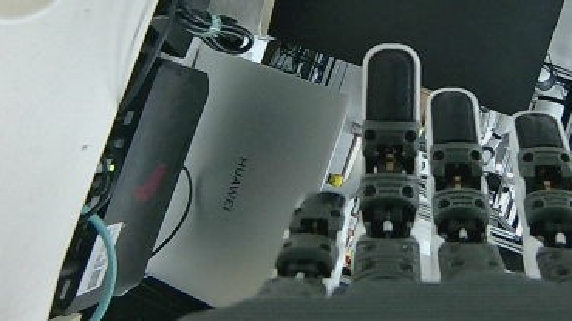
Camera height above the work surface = 25.6 centimetres.
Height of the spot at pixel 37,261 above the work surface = 0.0 centimetres.
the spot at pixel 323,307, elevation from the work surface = 24.9 centimetres.
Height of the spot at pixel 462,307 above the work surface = 26.7 centimetres.
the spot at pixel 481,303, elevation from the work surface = 26.9 centimetres.
